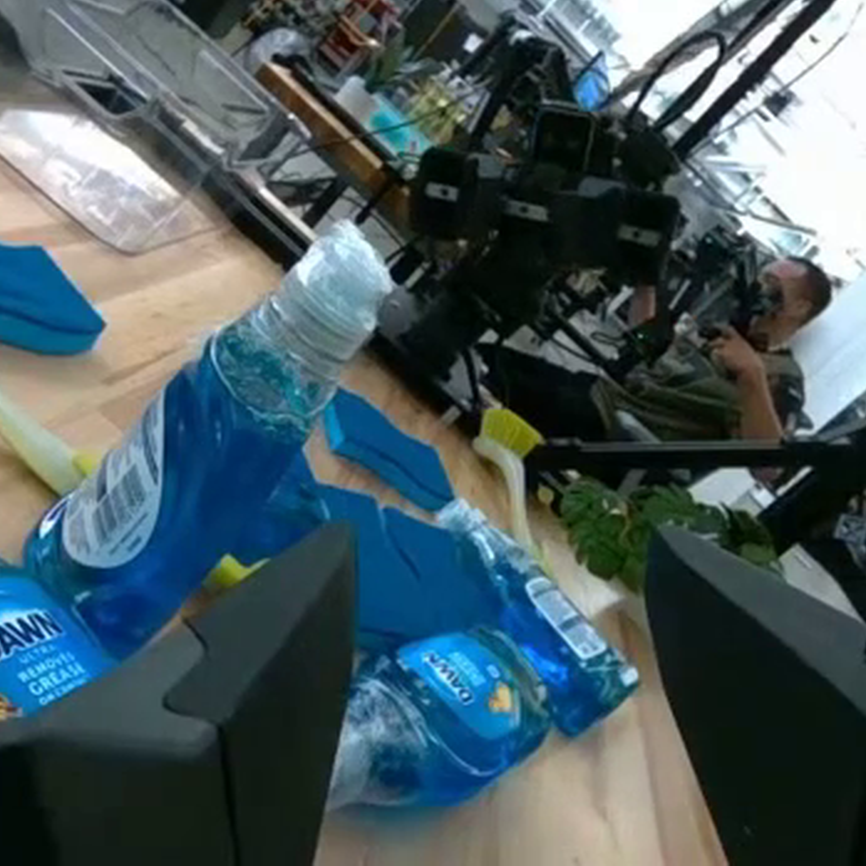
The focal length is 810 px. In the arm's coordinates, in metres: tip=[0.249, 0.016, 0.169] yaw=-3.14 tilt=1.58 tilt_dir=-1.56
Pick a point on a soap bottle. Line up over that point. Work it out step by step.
Soap bottle: at (127, 542)
Where the gripper would land: below the picture
Error right in the picture ~ -0.040 m
Error up in the picture ~ 0.127 m
Picture right, in the arm's axes = (cos(yaw), sin(yaw)) = (cos(-3.14), sin(-3.14)) = (-1.000, -0.002)
Picture up, in the arm's axes = (-sin(yaw), cos(yaw)) = (0.002, -1.000)
Move = error right * picture right + error up * picture up = -0.040 * (-1.000, -0.002) + 0.127 * (0.002, -1.000) = (0.040, -0.127) m
New position = tip + move = (0.249, 0.016) + (0.040, -0.127) = (0.289, -0.111) m
Length of the move = sqrt(0.040**2 + (-0.127)**2) = 0.133 m
Lined up to begin with (within 0.02 m)? 0.133 >= 0.02, so no
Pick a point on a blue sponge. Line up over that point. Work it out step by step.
Blue sponge: at (6, 299)
Where the gripper would land: below the picture
Error right in the picture ~ -0.155 m
Error up in the picture ~ 0.282 m
Picture right, in the arm's axes = (cos(yaw), sin(yaw)) = (cos(-3.14), sin(-3.14)) = (-1.000, -0.002)
Picture up, in the arm's axes = (-sin(yaw), cos(yaw)) = (0.002, -1.000)
Move = error right * picture right + error up * picture up = -0.155 * (-1.000, -0.002) + 0.282 * (0.002, -1.000) = (0.156, -0.282) m
New position = tip + move = (0.249, 0.016) + (0.156, -0.282) = (0.405, -0.266) m
Length of the move = sqrt(0.156**2 + (-0.282)**2) = 0.322 m
Lined up to begin with (within 0.02 m)? 0.322 >= 0.02, so no
